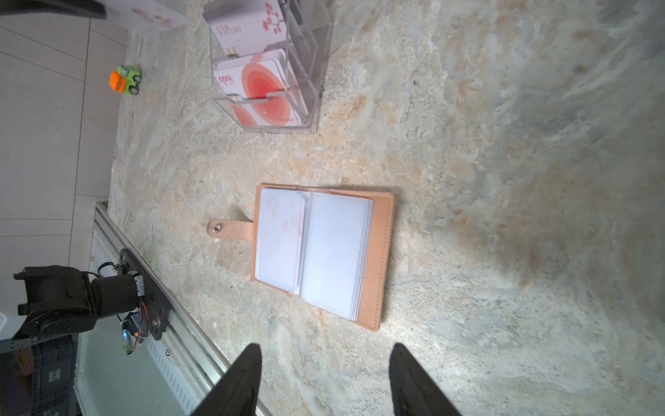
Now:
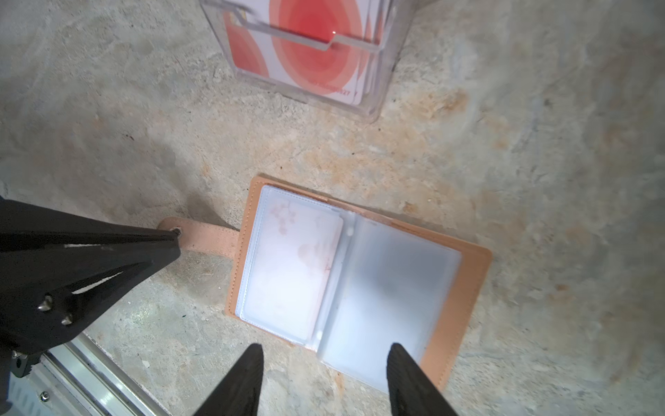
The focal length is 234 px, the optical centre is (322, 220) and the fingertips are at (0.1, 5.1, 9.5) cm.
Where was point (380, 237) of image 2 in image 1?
[324, 204]
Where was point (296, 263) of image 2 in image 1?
[283, 233]
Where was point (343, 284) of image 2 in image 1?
[310, 242]
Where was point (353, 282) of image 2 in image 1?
[315, 239]
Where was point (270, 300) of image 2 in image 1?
[273, 264]
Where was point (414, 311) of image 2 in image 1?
[350, 250]
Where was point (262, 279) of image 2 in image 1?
[266, 250]
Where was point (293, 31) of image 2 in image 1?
[256, 98]
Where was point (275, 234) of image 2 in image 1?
[270, 217]
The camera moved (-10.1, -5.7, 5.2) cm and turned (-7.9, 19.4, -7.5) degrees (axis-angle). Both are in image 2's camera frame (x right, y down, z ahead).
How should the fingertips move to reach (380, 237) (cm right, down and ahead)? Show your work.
Same point in image 1: (324, 204)
Lens distortion: small
With the camera's turn undone = (324, 204) rotated by (7.9, -19.4, 7.5) degrees = (246, 164)
Shift in x = 246 - 380 = -134 px
Pixels from centre = 246 - 322 = -76 px
Depth = (focal length × move right - pixels from centre × move ahead) / shift = (234 × (-10.1) - (-76) × 5.2) / (-134) = (-2363.4 - (-395.2)) / (-134) = -1968.2 / (-134) = 14.7 cm
Right of the camera = (x - centre x) × depth / focal length = (380 - 322) × 14.7 / 234 = 3.6 cm
Down from the camera = (y - centre y) × depth / focal length = (237 - 220) × 14.7 / 234 = 1.1 cm
Offset = (right, down, depth) - fingertips = (3.6, 1.1, 14.7) - (0.1, 5.1, 9.5) = (3.5, -4.0, 5.2) cm
If I closed now, would that point be between the fingertips? no
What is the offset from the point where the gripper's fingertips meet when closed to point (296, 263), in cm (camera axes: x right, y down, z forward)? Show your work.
Same point in image 1: (283, 233)
Lens distortion: small
With the camera's turn undone = (283, 233) rotated by (7.9, -19.4, 7.5) degrees = (193, 188)
Shift in x = 193 - 296 = -103 px
Pixels from centre = 193 - 322 = -129 px
Depth = (focal length × move right - pixels from centre × move ahead) / shift = (234 × (-10.1) - (-129) × 5.2) / (-103) = (-2363.4 - (-670.8)) / (-103) = -1692.6 / (-103) = 16.4 cm
Right of the camera ≈ -1.8 cm
Down from the camera ≈ 2.8 cm
Offset = (right, down, depth) - fingertips = (-1.8, 2.8, 16.4) - (0.1, 5.1, 9.5) = (-1.9, -2.3, 6.9) cm
If I closed now, would that point be between the fingertips? no
